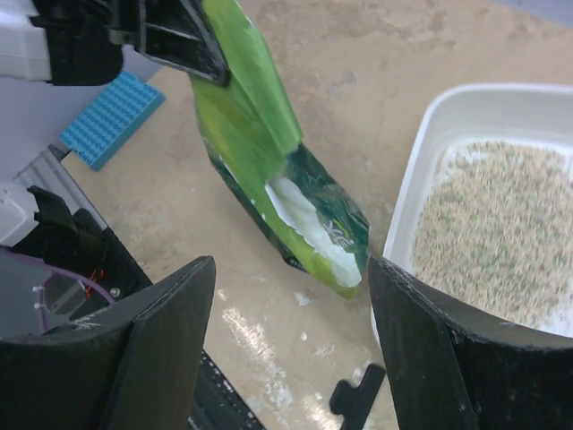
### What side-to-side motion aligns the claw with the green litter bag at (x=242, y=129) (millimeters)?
Probably 38 mm left.

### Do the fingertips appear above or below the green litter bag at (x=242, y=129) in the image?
The fingertips appear below the green litter bag at (x=242, y=129) in the image.

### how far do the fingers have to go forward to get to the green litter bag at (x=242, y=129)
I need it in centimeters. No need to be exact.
Approx. 14 cm.

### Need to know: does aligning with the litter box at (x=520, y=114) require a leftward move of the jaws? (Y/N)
N

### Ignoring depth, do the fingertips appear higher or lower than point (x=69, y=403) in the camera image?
The fingertips are higher in the camera image.

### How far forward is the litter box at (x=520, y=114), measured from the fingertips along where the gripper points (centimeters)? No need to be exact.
Close to 30 cm.

